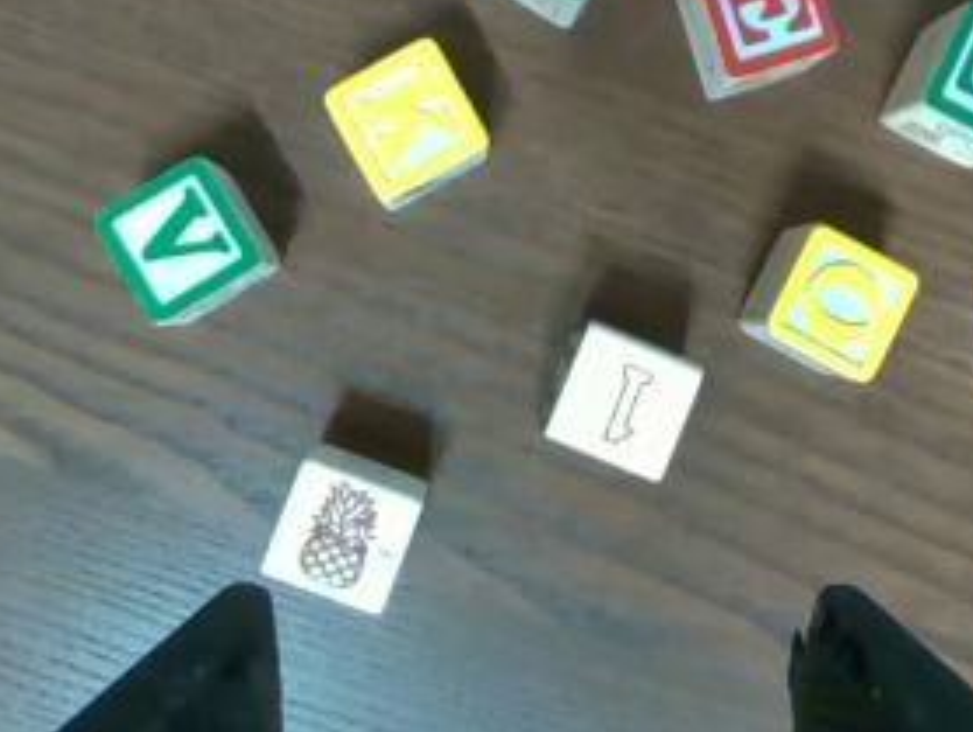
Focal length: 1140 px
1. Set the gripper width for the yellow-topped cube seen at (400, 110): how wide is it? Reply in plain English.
The physical width of the yellow-topped cube seen at (400, 110) comes out to 3.0 cm.
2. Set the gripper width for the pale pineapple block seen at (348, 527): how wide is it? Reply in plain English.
The physical width of the pale pineapple block seen at (348, 527) comes out to 3.0 cm.
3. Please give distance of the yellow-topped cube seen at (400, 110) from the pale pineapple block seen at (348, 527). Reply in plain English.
A straight line from the yellow-topped cube seen at (400, 110) to the pale pineapple block seen at (348, 527) would be 9.9 cm long.
